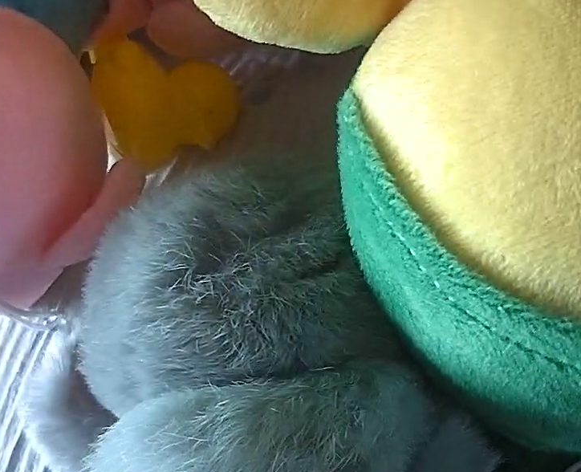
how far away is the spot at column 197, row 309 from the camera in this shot 8.3 centimetres
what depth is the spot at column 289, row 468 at 6.8 centimetres
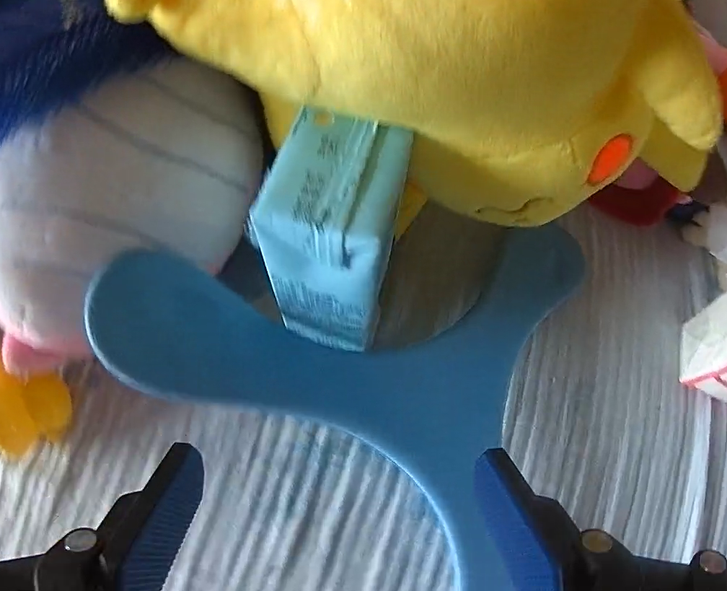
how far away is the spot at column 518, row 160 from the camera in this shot 13.3 centimetres
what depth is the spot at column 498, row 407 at 18.9 centimetres
